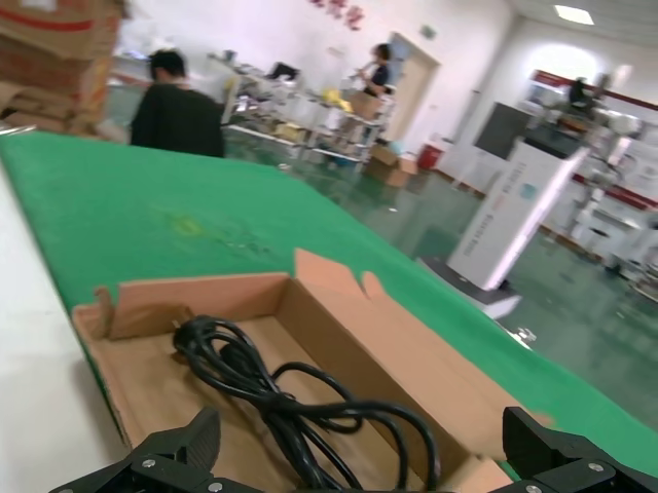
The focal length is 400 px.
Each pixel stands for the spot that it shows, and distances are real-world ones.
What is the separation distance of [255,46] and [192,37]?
729 mm

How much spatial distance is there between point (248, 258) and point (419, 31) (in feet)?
20.515

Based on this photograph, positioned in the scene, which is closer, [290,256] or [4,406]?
[4,406]

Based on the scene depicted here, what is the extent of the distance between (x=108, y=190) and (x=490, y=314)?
2.269 m

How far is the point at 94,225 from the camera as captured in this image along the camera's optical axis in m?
0.459

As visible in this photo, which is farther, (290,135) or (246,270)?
(290,135)

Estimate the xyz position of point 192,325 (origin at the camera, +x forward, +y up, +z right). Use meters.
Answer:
(0.318, -0.060, -0.110)

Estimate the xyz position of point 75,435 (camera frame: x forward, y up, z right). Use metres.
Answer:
(0.252, -0.118, -0.162)

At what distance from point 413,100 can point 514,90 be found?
1.626 meters

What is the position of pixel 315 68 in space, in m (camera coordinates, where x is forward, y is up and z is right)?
(5.113, 2.305, -0.205)

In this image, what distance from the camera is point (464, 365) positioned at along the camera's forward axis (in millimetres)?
512

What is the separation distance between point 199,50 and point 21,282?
446.5cm

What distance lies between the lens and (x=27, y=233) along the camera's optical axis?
40.6cm

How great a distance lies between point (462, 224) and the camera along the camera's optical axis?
492.9 centimetres

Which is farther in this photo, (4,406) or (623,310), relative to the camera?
(623,310)

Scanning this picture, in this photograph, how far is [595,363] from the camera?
9.399 ft

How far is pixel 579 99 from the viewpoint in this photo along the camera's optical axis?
2.235 m

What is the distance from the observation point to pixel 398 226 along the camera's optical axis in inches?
157.81

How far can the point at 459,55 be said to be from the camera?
6.265 meters

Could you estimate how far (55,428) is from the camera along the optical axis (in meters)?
0.251

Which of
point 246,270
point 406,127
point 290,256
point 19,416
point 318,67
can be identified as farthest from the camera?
point 406,127

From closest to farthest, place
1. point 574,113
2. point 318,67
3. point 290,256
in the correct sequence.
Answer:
1. point 290,256
2. point 574,113
3. point 318,67

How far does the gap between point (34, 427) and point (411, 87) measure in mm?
6583
